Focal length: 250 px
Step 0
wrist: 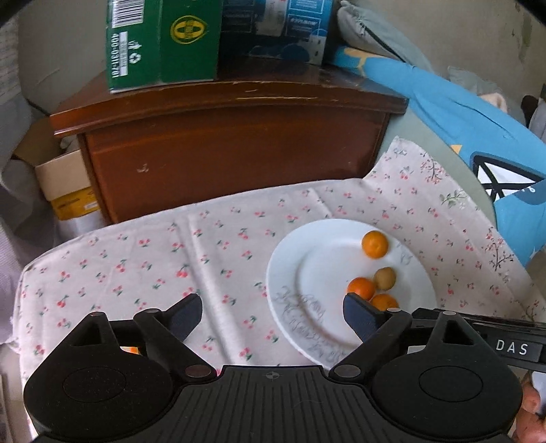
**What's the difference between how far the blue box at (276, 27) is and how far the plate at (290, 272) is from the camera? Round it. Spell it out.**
Ten centimetres.

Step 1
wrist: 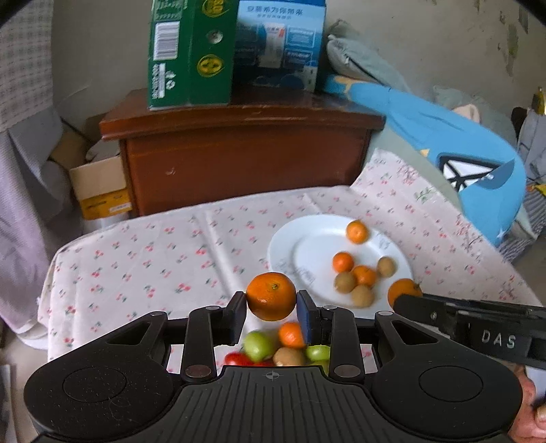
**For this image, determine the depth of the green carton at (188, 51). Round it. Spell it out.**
Twenty-five centimetres.

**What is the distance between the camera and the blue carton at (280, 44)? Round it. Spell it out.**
Forty-seven centimetres.

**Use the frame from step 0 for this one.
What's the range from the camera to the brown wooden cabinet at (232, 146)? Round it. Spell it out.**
Thirty centimetres.

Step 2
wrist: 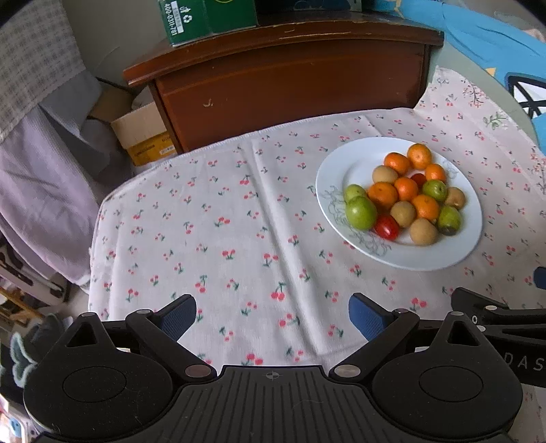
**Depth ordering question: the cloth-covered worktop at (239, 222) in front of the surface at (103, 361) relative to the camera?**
No.

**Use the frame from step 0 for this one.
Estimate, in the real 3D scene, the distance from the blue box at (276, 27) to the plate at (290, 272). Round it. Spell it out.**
Forty-six centimetres.

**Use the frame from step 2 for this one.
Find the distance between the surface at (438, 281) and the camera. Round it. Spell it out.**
Twenty-one centimetres.

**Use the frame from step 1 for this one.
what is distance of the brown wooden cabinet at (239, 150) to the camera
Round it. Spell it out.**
Thirty-eight centimetres.

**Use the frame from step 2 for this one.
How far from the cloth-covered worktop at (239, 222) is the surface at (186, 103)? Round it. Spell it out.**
Twenty centimetres.

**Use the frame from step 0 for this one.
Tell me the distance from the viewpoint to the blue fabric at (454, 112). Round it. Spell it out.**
Twenty-seven centimetres.

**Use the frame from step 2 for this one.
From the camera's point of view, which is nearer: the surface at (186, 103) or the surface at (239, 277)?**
The surface at (239, 277).

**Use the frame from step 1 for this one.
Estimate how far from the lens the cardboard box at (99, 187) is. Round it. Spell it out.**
Forty-three centimetres.

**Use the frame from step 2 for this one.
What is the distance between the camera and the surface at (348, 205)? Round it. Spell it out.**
Twenty-three centimetres.

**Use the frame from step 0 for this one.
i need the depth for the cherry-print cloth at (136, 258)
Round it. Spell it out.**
Twenty-seven centimetres.

